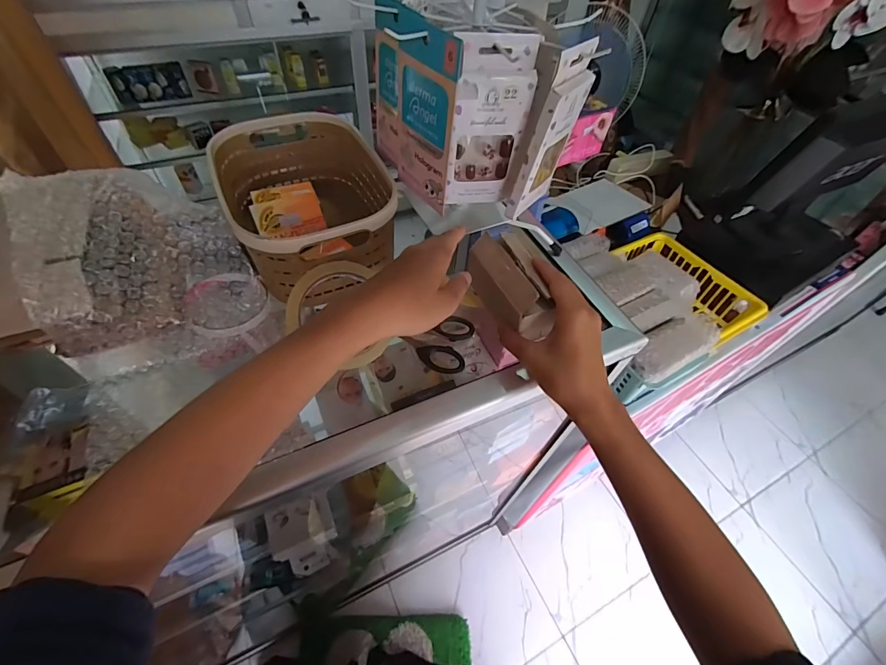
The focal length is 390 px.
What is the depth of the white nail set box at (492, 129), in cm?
34.6
